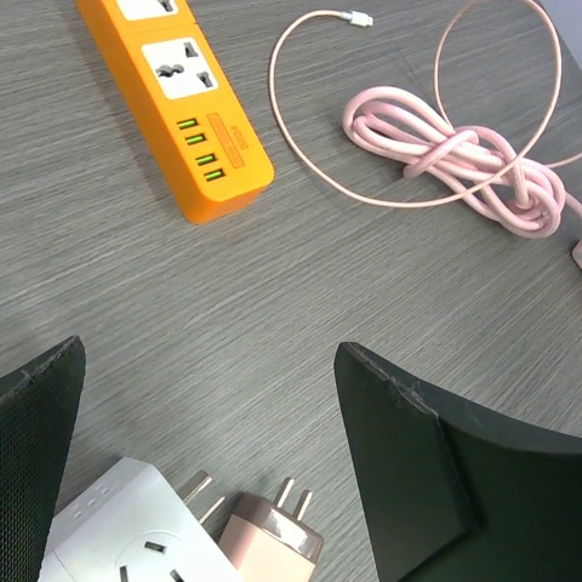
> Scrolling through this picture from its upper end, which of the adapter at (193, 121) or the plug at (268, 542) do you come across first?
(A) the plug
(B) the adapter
B
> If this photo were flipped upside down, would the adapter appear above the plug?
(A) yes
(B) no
B
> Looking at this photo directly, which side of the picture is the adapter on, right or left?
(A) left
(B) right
A
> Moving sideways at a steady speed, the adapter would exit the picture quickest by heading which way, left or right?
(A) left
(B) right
A
